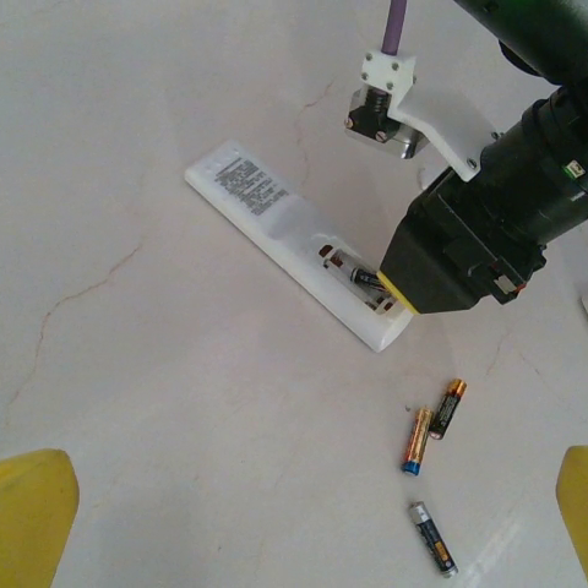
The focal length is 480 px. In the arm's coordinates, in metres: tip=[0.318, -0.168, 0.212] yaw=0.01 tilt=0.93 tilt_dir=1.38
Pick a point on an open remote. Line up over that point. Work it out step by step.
Open remote: pixel (265, 214)
Going straight down, the gripper lands at: (225, 509)
Gap right in the image ≈ 0.012 m
Gap up in the image ≈ 0.180 m
Image right, in the arm's axes = (cos(yaw), sin(yaw)) = (cos(0.01), sin(0.01)) = (1.000, 0.010)
Image up, in the arm's axes = (-sin(yaw), cos(yaw)) = (-0.010, 1.000)
Move = gap right × image right + gap up × image up = 0.012 × (1.000, 0.010) + 0.180 × (-0.010, 1.000) = (0.010, 0.180) m
Target = tip + move = (0.318, -0.168) + (0.010, 0.180) = (0.328, 0.012) m
Distance to move = √(0.010² + 0.180²) = 0.180 m
Lined up before the move (within 0.02 m)? 0.180 ≥ 0.02, so no
